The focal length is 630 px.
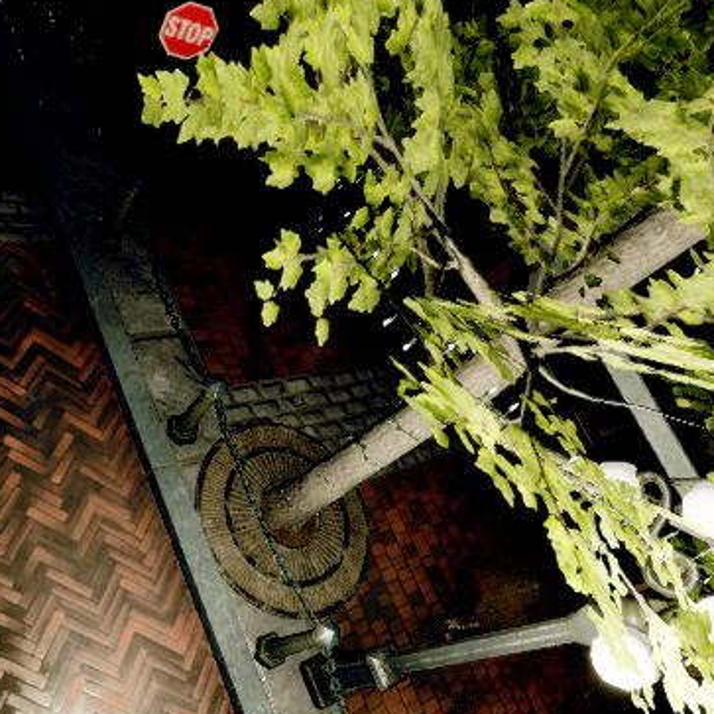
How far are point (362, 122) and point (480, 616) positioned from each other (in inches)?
225

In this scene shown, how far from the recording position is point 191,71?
811cm

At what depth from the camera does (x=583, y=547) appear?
1.68 meters

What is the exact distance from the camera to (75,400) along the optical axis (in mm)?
4998

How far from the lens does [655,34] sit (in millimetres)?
2057

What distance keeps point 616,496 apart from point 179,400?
4071 mm

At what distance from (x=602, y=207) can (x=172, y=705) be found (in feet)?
13.6

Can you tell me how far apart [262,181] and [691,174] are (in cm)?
623

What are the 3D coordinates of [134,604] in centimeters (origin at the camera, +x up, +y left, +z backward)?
(-190, 171, -442)

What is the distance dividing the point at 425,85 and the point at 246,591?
3953 millimetres

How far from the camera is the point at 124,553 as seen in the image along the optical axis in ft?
15.0

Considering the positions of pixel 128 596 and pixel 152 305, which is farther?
pixel 152 305

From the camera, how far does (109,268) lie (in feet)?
18.9

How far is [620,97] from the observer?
89.3 inches

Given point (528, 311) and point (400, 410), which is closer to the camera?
point (528, 311)

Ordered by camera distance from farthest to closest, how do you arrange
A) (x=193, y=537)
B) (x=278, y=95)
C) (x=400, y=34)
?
(x=193, y=537) → (x=400, y=34) → (x=278, y=95)

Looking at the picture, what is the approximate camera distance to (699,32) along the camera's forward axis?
4381 millimetres

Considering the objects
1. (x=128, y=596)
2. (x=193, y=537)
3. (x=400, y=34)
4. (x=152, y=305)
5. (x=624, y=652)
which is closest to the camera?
(x=624, y=652)

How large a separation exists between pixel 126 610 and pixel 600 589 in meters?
3.88

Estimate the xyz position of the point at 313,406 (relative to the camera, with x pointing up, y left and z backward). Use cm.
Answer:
(-53, 48, -650)

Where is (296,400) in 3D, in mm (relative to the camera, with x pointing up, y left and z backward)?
(-463, 652, -6381)

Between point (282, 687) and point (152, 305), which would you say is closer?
point (282, 687)

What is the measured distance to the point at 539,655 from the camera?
265 inches
